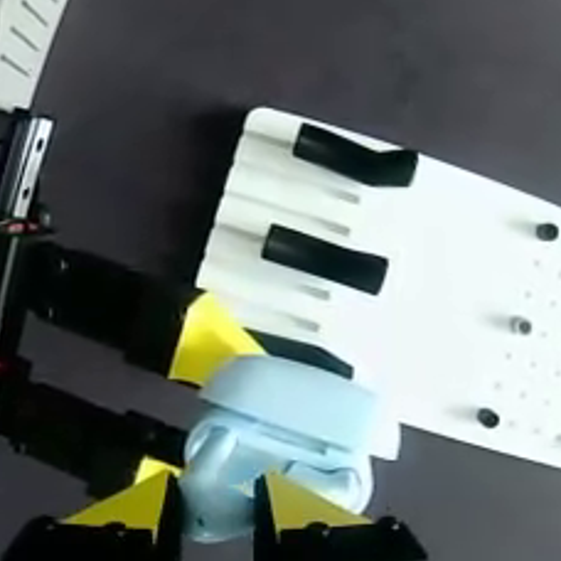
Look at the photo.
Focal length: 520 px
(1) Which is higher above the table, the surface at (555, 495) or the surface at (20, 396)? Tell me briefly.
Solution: It's the surface at (20, 396).
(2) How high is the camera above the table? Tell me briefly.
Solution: It's 31.8 centimeters up.
